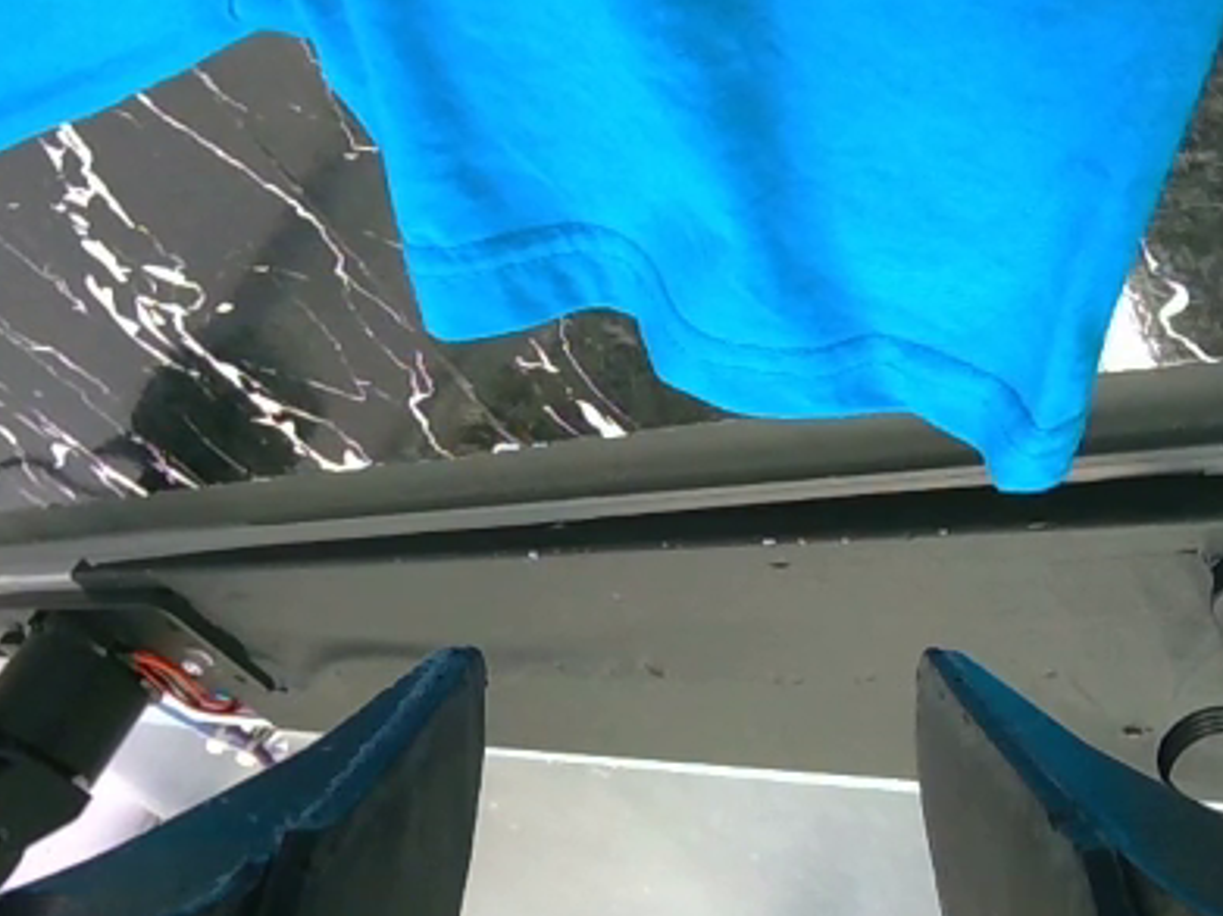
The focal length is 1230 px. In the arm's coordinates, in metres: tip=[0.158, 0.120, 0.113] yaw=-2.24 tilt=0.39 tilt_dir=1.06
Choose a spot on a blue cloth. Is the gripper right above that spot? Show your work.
Blue cloth: at (799, 60)
Going straight down, the gripper lands at: (924, 172)
Offset right in the image ≈ -0.022 m
Offset up in the image ≈ 0.017 m
Image right, in the arm's axes = (cos(yaw), sin(yaw)) = (cos(-2.24), sin(-2.24)) = (-0.620, -0.784)
Image up, in the arm's axes = (-sin(yaw), cos(yaw)) = (0.784, -0.620)
Move = offset right × image right + offset up × image up = -0.022 × (-0.620, -0.784) + 0.017 × (0.784, -0.620) = (0.027, 0.007) m
Goal = tip + move = (0.158, 0.120) + (0.027, 0.007) = (0.185, 0.127) m
Distance to move = √(0.027² + 0.007²) = 0.028 m
Lined up (within 0.02 m)? 0.028 ≥ 0.02, so no
